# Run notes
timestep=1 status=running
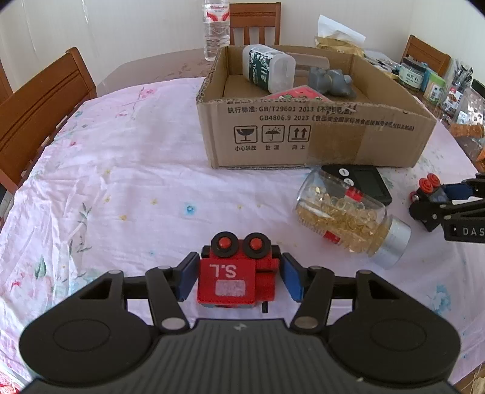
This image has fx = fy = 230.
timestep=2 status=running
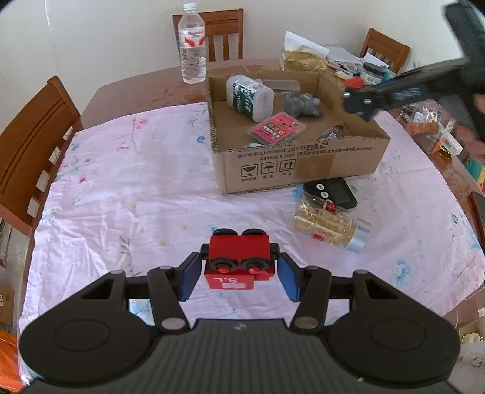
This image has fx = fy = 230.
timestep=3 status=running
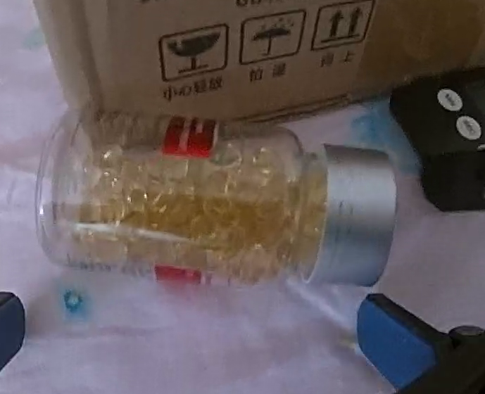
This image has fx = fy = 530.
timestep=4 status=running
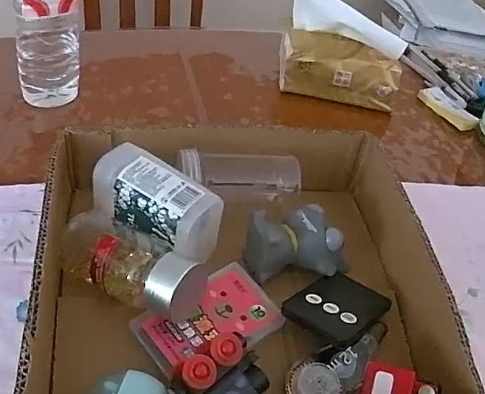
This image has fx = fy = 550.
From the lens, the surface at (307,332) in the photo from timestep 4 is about 0.36 metres away.
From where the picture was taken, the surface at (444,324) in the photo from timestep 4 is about 0.32 metres away.
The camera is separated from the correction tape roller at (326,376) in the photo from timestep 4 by 0.32 metres.
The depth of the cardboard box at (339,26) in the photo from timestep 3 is 0.15 metres.
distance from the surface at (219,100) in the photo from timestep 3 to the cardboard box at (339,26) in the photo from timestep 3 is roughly 0.04 metres
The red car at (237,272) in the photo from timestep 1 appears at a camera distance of 0.13 metres.
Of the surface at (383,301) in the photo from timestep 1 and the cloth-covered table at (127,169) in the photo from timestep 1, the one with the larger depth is the cloth-covered table at (127,169) in the photo from timestep 1.
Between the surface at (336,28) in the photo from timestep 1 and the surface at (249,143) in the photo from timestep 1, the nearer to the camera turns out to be the surface at (249,143) in the photo from timestep 1.
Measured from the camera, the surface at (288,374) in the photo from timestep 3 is 0.14 metres away.
